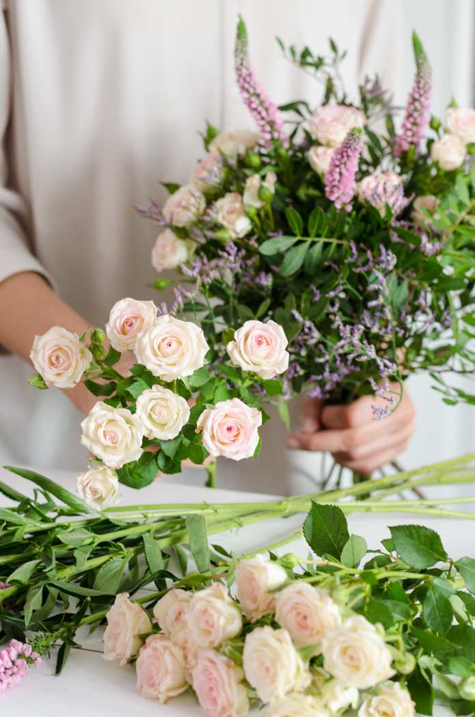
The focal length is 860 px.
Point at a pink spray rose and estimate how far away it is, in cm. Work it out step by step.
Location: (124, 629)
Endpoints: (120, 666), (128, 594)
Apparent size = √((128 - 120)² + (666 - 594)²) = 72 px
True size ≈ 4.5 cm
Depth = focal length × true size / apparent size = 860 × 4.5 / 72 = 53.8 cm
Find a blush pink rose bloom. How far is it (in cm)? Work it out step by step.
Location: (171, 348)
Endpoints: (134, 348), (208, 348)
Apparent size = 208 - 134 = 74 px
True size ≈ 4.5 cm
Depth = focal length × true size / apparent size = 860 × 4.5 / 74 = 52.3 cm
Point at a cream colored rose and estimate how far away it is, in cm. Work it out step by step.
Location: (273, 664)
Endpoints: (255, 628), (287, 692)
Apparent size = √((287 - 255)² + (692 - 628)²) = 72 px
True size ≈ 3.7 cm
Depth = focal length × true size / apparent size = 860 × 3.7 / 72 = 44.2 cm
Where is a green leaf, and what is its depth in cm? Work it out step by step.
Location: (198, 540)
Endpoints: (193, 515), (204, 572)
Apparent size = √((204 - 193)² + (572 - 515)²) = 58 px
True size ≈ 4.0 cm
Depth = focal length × true size / apparent size = 860 × 4.0 / 58 = 59.3 cm
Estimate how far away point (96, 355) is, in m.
0.57
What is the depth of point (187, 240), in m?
0.86
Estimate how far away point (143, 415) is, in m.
0.53
